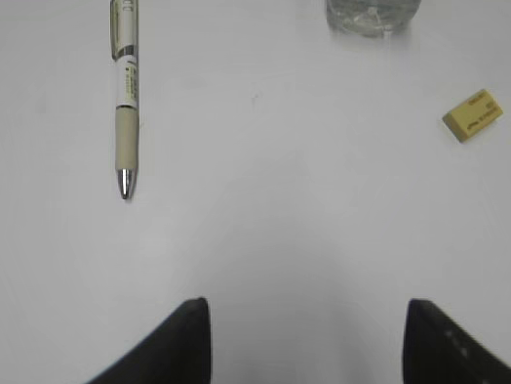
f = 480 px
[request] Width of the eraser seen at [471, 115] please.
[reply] To grasp the eraser seen at [471, 115], the gripper must open about 22 mm.
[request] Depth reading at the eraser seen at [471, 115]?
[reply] From where the picture was taken, the eraser seen at [471, 115] is about 313 mm away.
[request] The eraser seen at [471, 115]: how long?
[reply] The estimate for the length of the eraser seen at [471, 115] is 35 mm.
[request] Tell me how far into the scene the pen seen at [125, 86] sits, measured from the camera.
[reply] The pen seen at [125, 86] sits 286 mm from the camera.
